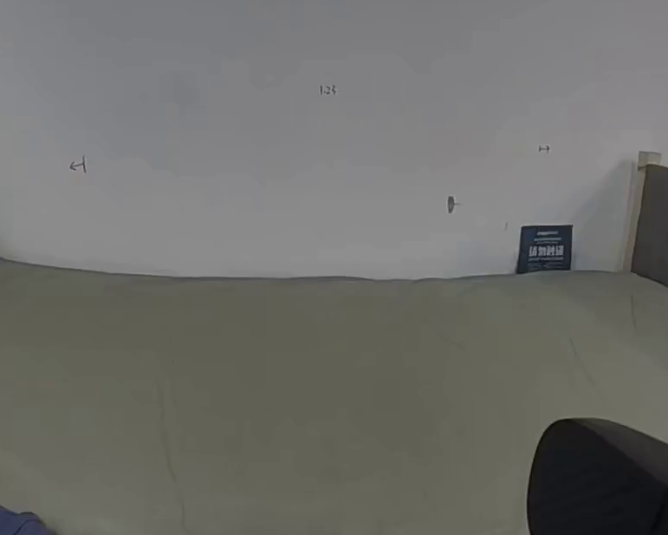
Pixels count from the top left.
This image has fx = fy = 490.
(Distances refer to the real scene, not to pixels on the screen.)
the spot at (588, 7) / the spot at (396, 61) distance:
0.614 meters
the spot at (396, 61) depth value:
1.138 meters
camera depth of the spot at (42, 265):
1.123 meters
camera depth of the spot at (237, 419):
0.663 meters
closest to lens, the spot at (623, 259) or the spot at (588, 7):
the spot at (588, 7)
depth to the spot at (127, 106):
1.089 meters
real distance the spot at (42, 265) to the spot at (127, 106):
0.475 meters
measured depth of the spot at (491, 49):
1.158 meters
